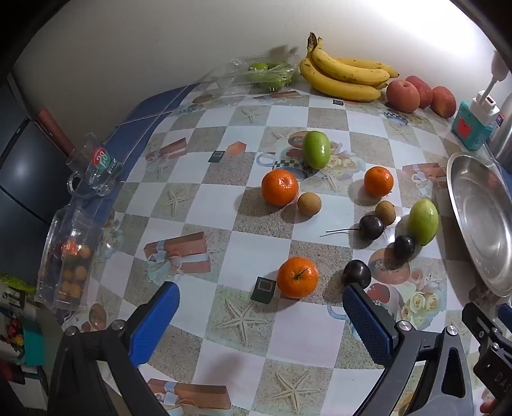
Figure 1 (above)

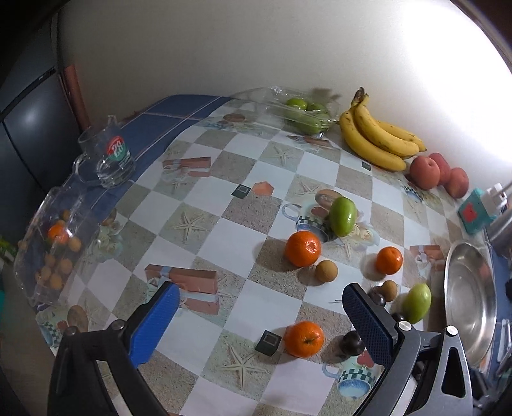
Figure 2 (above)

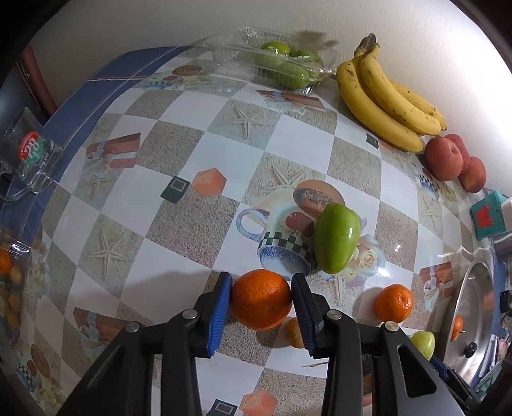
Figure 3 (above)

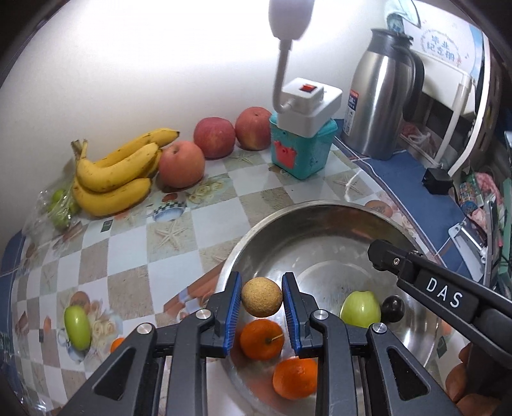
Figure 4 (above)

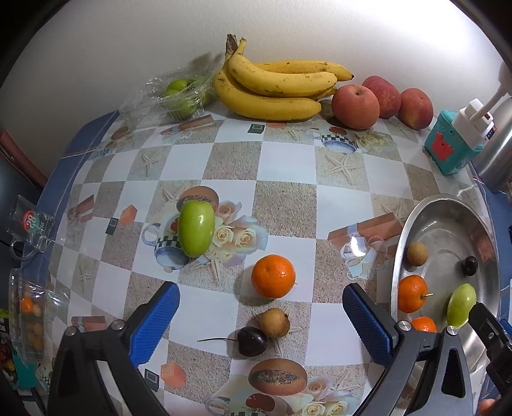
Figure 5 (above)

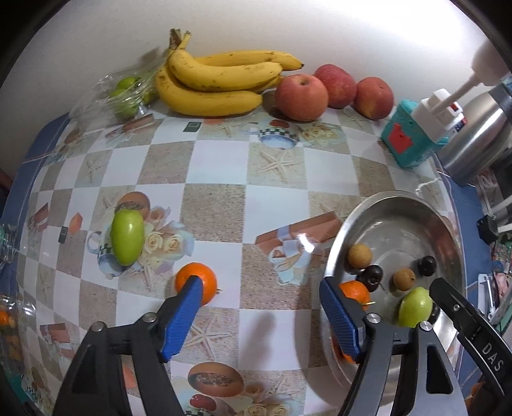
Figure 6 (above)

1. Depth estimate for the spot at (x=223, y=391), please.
approximately 13.6 cm
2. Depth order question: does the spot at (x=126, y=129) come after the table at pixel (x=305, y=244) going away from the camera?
yep
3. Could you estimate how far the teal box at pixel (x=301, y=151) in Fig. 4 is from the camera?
approximately 24.4 cm
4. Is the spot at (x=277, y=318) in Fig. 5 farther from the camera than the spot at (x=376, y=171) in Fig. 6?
nope
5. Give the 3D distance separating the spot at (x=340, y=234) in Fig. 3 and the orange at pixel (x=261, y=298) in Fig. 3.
approximately 7.4 cm
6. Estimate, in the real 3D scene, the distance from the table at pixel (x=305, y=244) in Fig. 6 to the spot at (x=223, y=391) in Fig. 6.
approximately 16.9 cm
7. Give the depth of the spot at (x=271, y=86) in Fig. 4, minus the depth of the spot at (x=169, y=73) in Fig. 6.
13.4 cm
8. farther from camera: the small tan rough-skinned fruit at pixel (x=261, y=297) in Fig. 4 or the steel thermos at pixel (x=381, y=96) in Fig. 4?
the steel thermos
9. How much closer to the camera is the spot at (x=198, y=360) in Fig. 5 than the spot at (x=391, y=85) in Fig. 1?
9.7 cm
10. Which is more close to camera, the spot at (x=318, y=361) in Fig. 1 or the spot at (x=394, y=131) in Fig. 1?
the spot at (x=318, y=361) in Fig. 1
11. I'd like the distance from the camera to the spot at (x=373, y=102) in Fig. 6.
approximately 23.3 cm
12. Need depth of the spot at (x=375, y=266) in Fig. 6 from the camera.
approximately 16.3 cm
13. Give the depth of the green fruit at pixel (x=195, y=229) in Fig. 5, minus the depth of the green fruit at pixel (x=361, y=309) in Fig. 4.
3.0 cm
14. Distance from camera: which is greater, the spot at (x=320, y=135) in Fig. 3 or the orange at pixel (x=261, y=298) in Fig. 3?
the spot at (x=320, y=135) in Fig. 3
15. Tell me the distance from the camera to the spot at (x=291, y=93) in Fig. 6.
approximately 20.4 cm
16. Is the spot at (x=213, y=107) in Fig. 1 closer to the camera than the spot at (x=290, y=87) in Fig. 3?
nope
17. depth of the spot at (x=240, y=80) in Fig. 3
approximately 22.9 cm
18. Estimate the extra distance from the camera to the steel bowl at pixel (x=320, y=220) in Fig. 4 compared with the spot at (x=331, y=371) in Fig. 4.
approximately 17.2 cm
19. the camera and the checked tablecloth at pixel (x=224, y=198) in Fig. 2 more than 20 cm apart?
yep
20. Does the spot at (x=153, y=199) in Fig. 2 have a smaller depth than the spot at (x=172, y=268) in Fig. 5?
nope
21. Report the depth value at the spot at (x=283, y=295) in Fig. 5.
approximately 15.2 cm
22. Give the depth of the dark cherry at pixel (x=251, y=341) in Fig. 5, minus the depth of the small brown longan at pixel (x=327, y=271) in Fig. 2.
-6.0 cm
